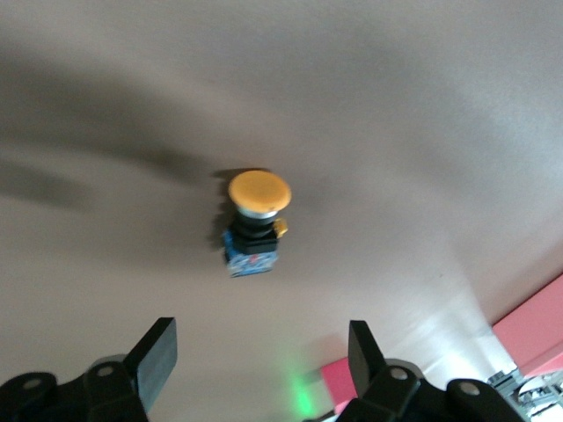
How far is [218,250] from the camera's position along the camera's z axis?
0.890 ft

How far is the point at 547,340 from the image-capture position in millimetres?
645

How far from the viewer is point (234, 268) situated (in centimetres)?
24.7

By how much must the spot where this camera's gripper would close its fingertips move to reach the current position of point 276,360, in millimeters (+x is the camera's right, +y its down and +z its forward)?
(0, 133, 291)

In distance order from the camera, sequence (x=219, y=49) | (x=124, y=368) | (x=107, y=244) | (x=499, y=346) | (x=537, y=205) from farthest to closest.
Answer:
(x=499, y=346)
(x=537, y=205)
(x=107, y=244)
(x=219, y=49)
(x=124, y=368)

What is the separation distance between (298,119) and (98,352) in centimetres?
27.6

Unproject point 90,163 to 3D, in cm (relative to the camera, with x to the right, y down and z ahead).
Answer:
(-10.7, -2.9, 18.7)

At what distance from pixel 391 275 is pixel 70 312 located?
12.71 inches

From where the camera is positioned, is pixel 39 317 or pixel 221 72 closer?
pixel 221 72

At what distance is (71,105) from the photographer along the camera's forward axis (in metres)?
0.165

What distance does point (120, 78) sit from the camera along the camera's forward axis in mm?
164

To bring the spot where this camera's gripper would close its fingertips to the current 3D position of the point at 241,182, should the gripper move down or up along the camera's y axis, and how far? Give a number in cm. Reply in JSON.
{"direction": "up", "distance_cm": 8.3}

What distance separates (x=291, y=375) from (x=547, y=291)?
1.726 ft

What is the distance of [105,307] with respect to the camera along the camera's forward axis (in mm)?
271

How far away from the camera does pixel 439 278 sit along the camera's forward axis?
1.494 ft

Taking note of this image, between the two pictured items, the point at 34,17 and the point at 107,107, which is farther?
the point at 107,107

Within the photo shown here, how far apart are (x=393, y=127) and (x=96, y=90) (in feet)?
0.618

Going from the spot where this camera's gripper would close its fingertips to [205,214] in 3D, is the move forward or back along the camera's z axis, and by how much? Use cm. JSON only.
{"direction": "forward", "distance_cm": 7.7}

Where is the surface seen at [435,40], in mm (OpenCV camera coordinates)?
(93, -107, 207)

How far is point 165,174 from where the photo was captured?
0.208 metres

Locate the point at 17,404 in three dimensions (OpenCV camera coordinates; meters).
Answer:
(-0.072, 0.051, 0.091)

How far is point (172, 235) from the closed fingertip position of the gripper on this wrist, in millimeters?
116

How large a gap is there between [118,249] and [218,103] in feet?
0.410

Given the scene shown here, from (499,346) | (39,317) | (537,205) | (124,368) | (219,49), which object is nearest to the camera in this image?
(124,368)

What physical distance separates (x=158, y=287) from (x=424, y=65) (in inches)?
9.96

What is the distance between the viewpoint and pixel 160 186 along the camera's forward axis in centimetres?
21.3

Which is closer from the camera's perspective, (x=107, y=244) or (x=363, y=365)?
(x=363, y=365)
